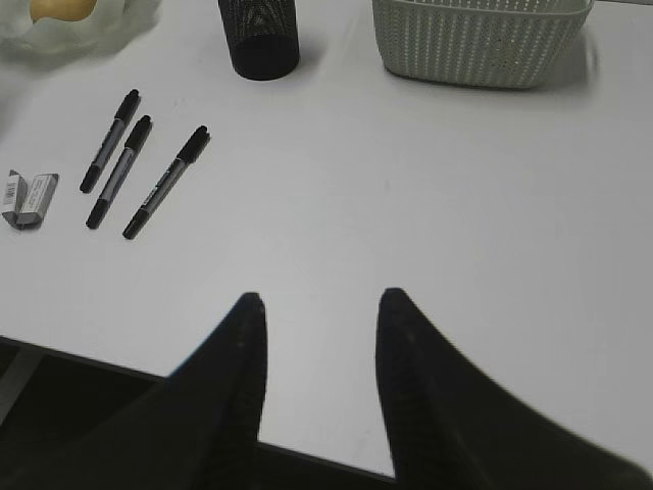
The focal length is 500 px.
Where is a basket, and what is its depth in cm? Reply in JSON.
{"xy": [480, 35], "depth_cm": 44.3}
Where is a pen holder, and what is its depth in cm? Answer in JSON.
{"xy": [257, 42], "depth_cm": 49.3}
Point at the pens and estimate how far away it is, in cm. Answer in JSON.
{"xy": [118, 169], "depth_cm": 45.0}
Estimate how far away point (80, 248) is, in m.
0.410
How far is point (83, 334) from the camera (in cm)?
36.5
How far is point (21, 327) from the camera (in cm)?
37.2
